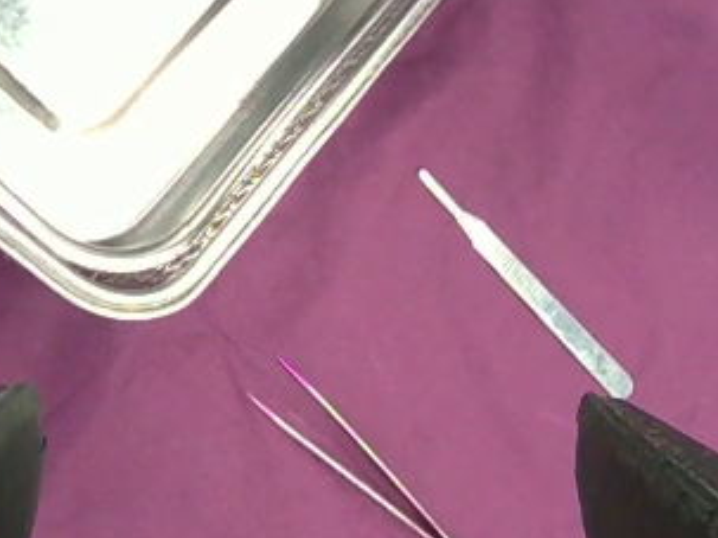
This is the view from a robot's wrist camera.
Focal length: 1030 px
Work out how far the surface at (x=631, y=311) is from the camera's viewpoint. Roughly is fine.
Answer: The surface at (x=631, y=311) appears at a camera distance of 41 centimeters.
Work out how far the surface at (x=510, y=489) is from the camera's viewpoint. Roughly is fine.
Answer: The surface at (x=510, y=489) appears at a camera distance of 38 centimeters.
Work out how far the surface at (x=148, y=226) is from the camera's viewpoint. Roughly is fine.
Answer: The surface at (x=148, y=226) appears at a camera distance of 31 centimeters.
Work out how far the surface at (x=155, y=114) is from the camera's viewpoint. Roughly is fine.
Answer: The surface at (x=155, y=114) appears at a camera distance of 32 centimeters.
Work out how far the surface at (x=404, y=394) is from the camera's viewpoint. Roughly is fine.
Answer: The surface at (x=404, y=394) appears at a camera distance of 36 centimeters.
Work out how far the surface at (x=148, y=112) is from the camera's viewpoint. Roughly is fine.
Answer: The surface at (x=148, y=112) appears at a camera distance of 32 centimeters.
